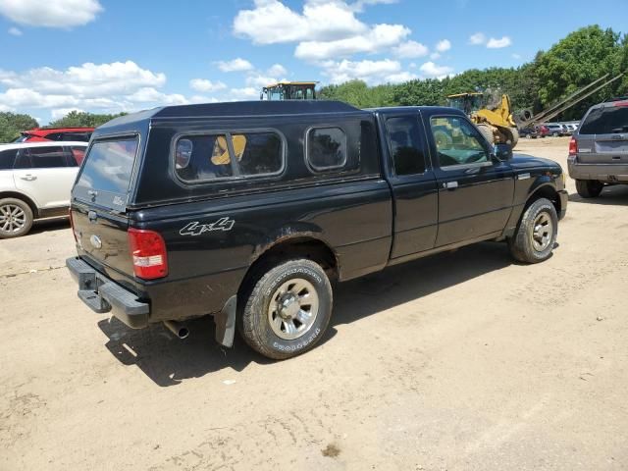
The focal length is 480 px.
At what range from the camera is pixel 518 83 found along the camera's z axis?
6850 centimetres

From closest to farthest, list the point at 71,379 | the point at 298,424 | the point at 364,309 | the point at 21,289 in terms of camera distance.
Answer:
the point at 298,424 → the point at 71,379 → the point at 364,309 → the point at 21,289

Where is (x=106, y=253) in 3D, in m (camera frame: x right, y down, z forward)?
(-1.58, 0.14, 3.65)

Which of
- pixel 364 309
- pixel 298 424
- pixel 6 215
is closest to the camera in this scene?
pixel 298 424

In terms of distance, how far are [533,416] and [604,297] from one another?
2.37m

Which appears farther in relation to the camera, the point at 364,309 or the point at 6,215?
the point at 6,215

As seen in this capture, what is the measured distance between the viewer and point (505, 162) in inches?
213

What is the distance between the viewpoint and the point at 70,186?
953cm

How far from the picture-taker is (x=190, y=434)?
9.78ft

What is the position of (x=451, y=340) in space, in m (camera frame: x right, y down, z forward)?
(1.16, 0.89, 4.03)

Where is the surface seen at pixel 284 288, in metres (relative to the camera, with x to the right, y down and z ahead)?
(-0.23, 0.42, 3.76)

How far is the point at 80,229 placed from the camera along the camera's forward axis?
13.7ft

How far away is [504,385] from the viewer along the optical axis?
3.33 metres

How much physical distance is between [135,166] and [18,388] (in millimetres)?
1953

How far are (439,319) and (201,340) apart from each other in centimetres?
219

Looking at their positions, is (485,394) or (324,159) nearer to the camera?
(485,394)

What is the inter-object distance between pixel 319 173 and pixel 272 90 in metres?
21.4

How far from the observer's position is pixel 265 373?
145 inches

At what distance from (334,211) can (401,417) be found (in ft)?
5.50

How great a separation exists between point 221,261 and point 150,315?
0.59 meters

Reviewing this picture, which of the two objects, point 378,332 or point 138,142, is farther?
point 378,332

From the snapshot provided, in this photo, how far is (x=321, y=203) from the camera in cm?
386

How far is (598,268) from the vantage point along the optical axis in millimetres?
5609
